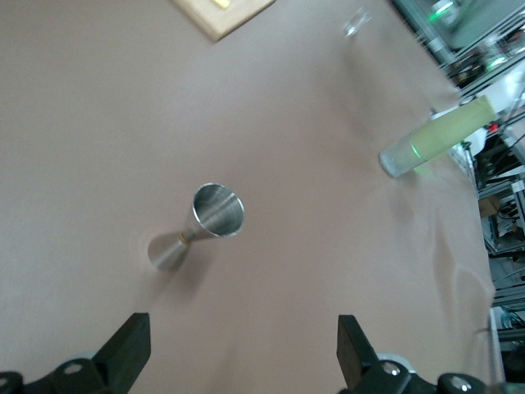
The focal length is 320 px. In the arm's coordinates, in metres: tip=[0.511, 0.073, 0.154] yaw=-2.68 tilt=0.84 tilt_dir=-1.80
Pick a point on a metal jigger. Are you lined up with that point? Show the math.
Metal jigger: at (216, 215)
Spot straight below the gripper: (145, 349)
Error right in the image ≈ 0.020 m
Error up in the image ≈ 0.105 m
Image right, in the arm's axes = (cos(yaw), sin(yaw)) = (cos(-2.68), sin(-2.68)) = (-0.895, -0.445)
Image up, in the arm's axes = (-sin(yaw), cos(yaw)) = (0.445, -0.895)
Move = error right * image right + error up * image up = 0.020 * (-0.895, -0.445) + 0.105 * (0.445, -0.895) = (0.029, -0.103) m
New position = tip + move = (0.511, 0.073) + (0.029, -0.103) = (0.540, -0.030) m
Distance to move = sqrt(0.029^2 + (-0.103)^2) = 0.107 m
Lined up (within 0.02 m)? 0.107 >= 0.02, so no
